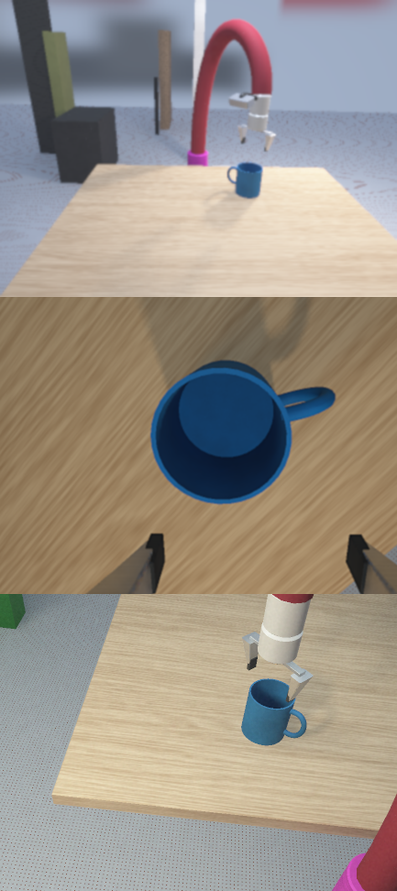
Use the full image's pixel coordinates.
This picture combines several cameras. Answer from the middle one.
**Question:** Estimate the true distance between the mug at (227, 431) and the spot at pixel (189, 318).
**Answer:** 95 mm

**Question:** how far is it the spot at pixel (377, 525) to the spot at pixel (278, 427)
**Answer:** 150 mm

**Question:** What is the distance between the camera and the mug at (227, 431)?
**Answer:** 303 mm

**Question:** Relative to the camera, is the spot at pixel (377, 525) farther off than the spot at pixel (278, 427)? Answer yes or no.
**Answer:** yes

